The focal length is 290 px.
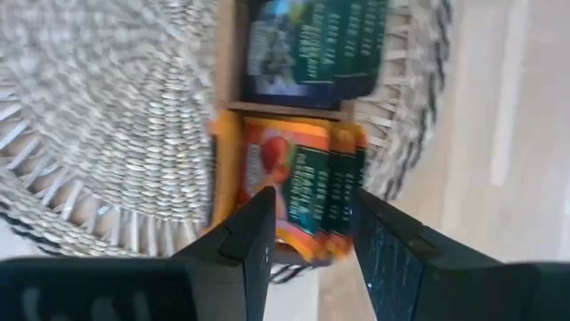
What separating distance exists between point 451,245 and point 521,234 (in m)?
0.212

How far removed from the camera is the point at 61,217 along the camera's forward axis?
0.709 ft

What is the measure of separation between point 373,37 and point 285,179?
7.5 cm

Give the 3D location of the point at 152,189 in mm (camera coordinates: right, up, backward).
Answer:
(-98, -21, -213)

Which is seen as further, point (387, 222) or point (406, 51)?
point (406, 51)

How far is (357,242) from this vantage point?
97mm

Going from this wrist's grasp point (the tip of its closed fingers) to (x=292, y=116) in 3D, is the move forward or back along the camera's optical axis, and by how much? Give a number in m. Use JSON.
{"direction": "forward", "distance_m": 0.028}

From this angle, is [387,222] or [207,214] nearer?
[387,222]

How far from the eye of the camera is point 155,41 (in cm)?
19.9

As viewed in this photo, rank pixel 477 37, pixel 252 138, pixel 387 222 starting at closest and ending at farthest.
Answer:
pixel 387 222 → pixel 252 138 → pixel 477 37

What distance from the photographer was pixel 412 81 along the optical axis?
203mm

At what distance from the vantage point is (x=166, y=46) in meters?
0.200

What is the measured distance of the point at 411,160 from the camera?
211 mm

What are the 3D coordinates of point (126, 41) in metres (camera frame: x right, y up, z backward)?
(-0.110, 0.083, -0.199)

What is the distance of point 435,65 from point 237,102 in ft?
0.470

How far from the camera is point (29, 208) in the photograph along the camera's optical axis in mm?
214

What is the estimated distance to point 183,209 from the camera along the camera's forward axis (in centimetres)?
21.5

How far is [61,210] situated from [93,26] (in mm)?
137

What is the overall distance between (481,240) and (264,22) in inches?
8.70

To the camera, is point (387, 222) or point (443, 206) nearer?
point (387, 222)

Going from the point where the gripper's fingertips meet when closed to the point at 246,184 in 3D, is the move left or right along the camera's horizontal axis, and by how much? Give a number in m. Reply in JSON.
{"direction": "left", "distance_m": 0.031}

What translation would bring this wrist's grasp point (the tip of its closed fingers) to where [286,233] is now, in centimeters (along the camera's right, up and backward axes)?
(-1.0, -1.4, -2.0)

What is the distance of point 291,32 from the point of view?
14.4cm

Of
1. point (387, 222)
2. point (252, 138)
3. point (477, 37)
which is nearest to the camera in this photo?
point (387, 222)

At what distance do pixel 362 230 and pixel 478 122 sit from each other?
0.169 metres

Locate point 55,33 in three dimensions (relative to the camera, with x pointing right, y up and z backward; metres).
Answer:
(-0.160, 0.089, -0.199)

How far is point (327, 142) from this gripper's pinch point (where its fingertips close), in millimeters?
31
